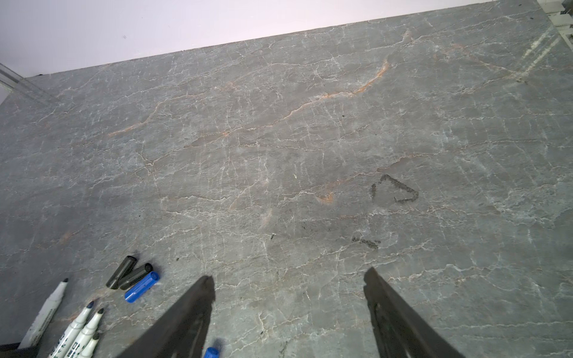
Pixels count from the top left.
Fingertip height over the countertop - 13 cm.
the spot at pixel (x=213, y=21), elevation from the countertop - 4 cm.
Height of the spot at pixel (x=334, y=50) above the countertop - 0 cm.
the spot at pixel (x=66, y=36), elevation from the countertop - 6 cm.
